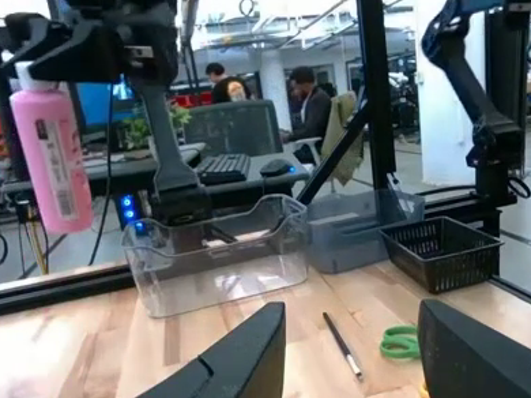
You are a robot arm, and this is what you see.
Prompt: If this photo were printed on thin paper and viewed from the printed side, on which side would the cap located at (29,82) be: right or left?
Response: Left.

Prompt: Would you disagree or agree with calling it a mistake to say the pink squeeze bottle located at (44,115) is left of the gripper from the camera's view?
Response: Disagree.

